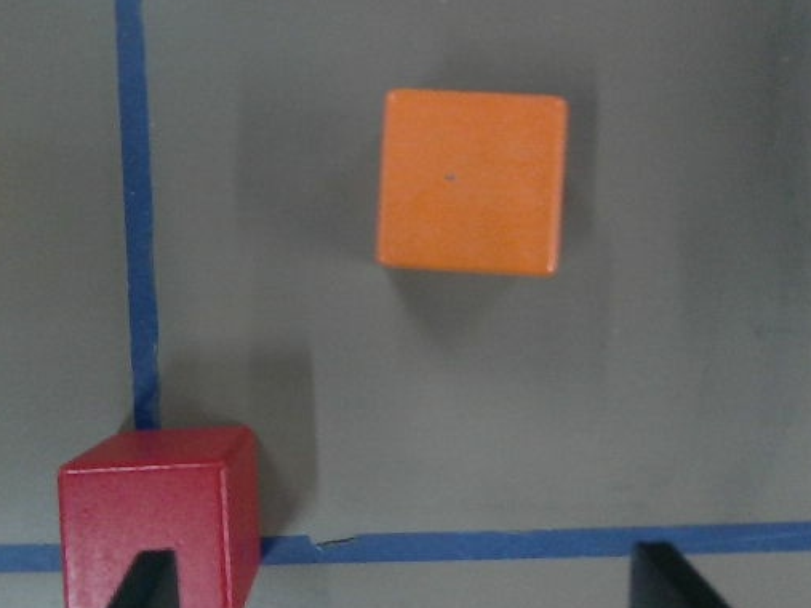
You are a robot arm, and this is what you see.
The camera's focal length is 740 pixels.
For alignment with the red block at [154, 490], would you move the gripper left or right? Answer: Left
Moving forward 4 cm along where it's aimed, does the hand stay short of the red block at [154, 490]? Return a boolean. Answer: True
